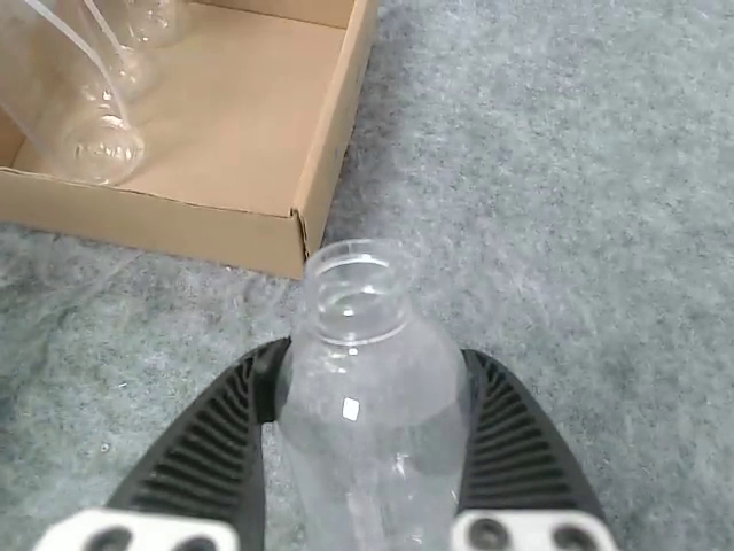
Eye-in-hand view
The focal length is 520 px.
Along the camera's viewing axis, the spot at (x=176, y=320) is 22.7 centimeters out.
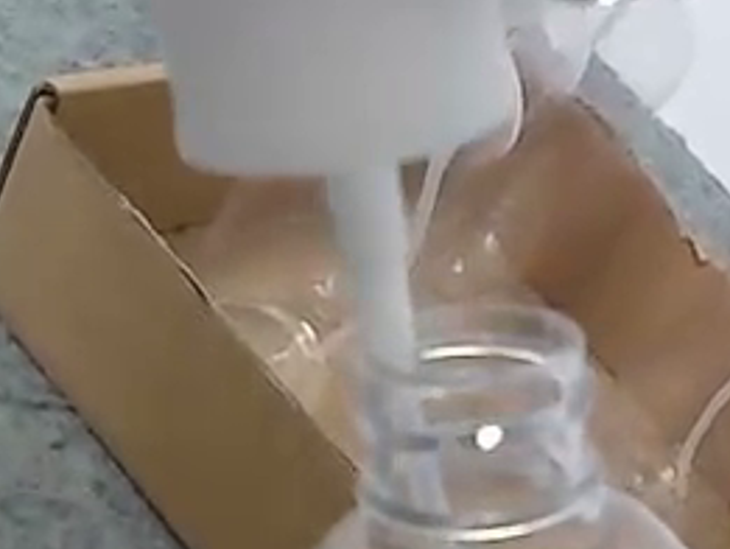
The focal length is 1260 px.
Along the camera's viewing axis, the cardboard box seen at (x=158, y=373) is 24.0 centimeters out.
